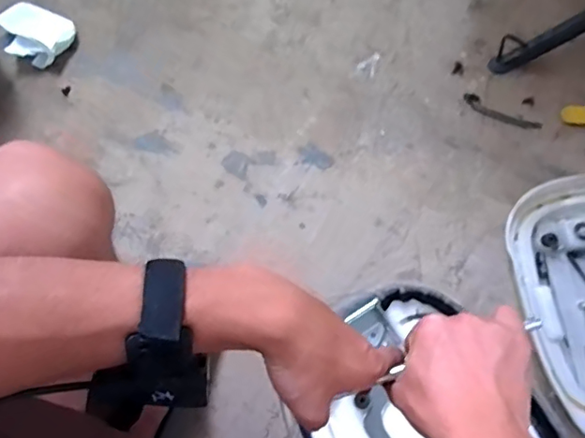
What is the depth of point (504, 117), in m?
0.815
